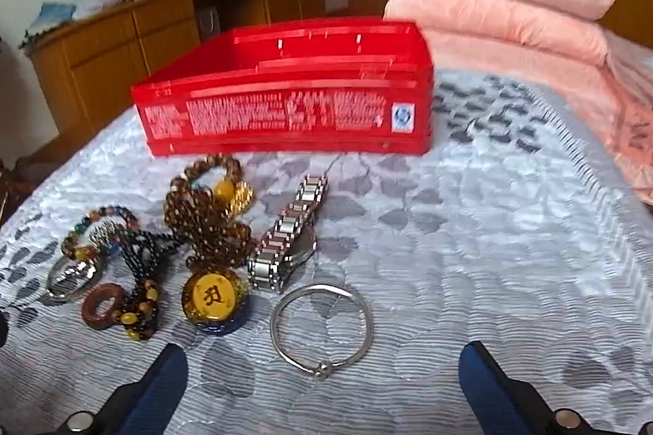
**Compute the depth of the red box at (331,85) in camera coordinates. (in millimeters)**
225 millimeters

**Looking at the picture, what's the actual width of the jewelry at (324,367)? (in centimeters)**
4.6 centimeters

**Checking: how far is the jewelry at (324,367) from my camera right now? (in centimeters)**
14.1 centimeters

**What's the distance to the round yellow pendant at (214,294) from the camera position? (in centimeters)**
16.6 centimeters

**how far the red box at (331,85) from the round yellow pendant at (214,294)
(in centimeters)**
15.4 centimeters

